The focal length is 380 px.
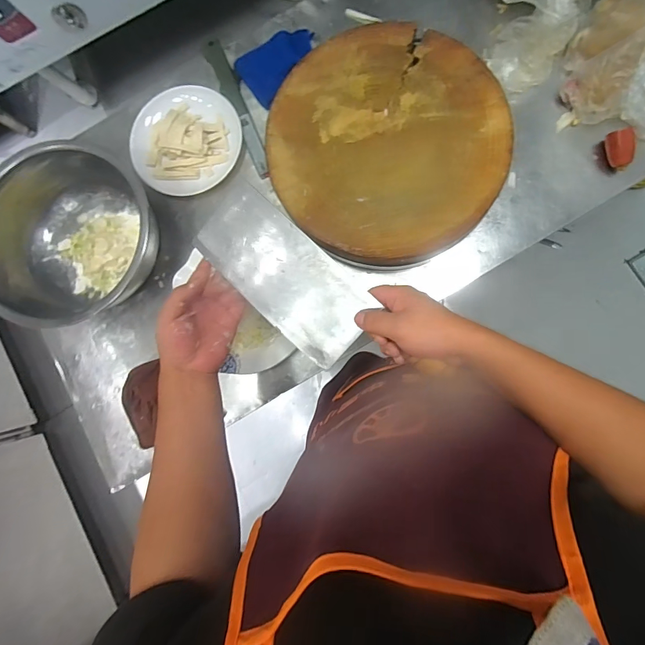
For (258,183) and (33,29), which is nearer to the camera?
(258,183)

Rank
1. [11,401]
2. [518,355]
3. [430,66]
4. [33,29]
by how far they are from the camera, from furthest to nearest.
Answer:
[11,401]
[33,29]
[430,66]
[518,355]

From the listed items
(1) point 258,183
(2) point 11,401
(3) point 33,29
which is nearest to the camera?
(1) point 258,183

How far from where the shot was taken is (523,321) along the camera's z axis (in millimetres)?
1383

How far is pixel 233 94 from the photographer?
0.666m

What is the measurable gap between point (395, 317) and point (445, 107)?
361mm

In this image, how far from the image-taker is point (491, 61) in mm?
590

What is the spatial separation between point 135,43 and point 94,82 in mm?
232

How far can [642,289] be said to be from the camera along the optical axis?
125.5 cm

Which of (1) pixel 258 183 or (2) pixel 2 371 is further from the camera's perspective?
(2) pixel 2 371

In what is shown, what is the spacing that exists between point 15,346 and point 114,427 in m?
1.182

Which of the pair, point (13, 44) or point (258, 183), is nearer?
point (258, 183)

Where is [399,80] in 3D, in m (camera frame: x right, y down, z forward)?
(0.118, -0.373, 0.546)

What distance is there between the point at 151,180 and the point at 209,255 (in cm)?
29.6

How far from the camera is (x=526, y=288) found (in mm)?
1357

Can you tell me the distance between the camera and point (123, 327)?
26.80 inches

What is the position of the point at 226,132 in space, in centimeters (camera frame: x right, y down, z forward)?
(-16.6, -33.7, 66.2)

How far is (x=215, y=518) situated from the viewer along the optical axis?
0.450 metres

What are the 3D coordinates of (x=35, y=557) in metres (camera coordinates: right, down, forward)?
(-0.957, 0.777, 1.474)

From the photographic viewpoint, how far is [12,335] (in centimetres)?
156.8

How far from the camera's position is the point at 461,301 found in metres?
1.357

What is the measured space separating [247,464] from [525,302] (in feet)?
3.858

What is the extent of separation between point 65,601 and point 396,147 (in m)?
1.800
